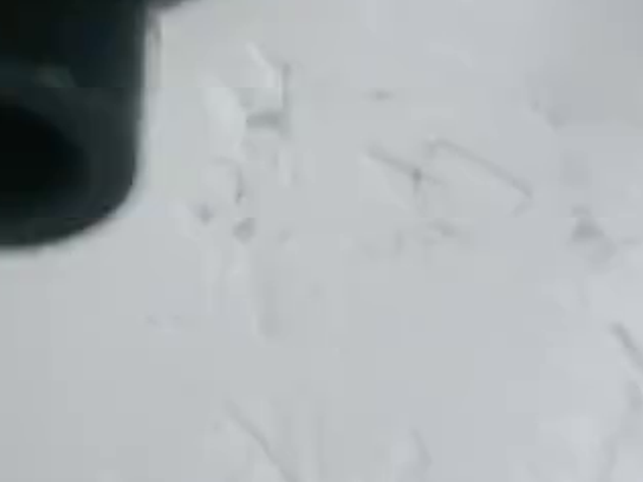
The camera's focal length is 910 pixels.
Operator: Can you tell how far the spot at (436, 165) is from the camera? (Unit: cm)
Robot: 22.0 cm
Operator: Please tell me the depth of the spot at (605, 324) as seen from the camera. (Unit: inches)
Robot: 9.3 in
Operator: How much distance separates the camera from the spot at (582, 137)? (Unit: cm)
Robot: 22.0 cm
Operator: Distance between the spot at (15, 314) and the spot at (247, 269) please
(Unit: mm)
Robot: 58 mm
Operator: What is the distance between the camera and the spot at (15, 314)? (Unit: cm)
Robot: 22.3 cm
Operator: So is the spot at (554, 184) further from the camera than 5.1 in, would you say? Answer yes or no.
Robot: yes
